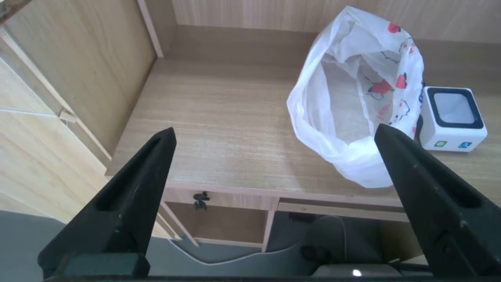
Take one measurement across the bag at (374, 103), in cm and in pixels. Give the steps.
True size ~ 21.2 cm
Edges: (302, 70), (416, 122)
Size in pixels = sqrt((416 - 302)**2 + (122 - 70)**2) = 125 px
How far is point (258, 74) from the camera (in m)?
0.609
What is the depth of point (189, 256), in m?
1.049
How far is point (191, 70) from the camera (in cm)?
61.2
